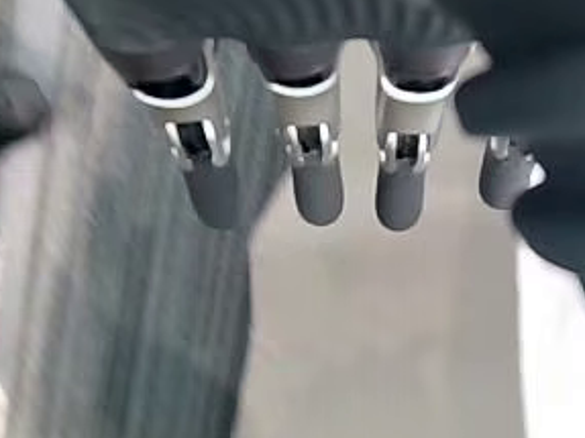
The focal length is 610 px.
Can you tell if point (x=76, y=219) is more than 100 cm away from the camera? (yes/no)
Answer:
no
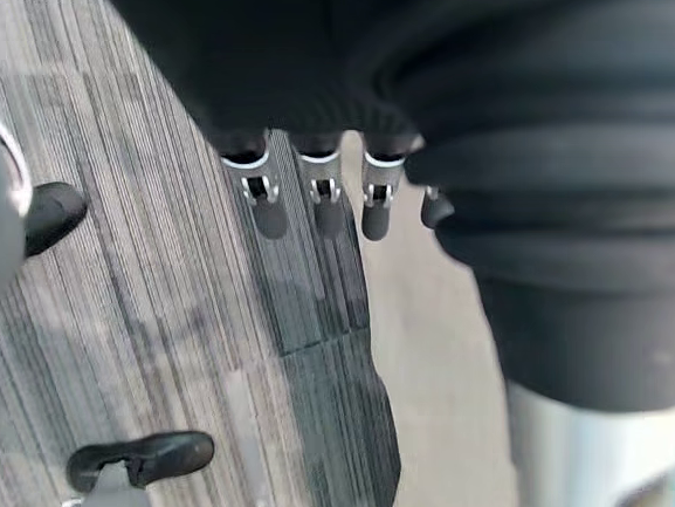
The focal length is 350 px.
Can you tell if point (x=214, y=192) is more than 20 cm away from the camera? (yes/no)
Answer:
yes
